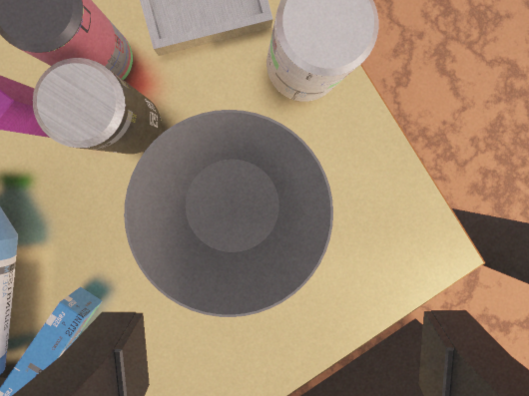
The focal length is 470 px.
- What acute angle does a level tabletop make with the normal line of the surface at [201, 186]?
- 90°
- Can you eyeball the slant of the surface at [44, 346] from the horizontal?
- 0°
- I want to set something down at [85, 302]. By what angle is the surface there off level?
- 90°
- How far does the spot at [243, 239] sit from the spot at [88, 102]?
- 18.8 cm
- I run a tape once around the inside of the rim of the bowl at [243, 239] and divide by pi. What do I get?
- 14.6 cm
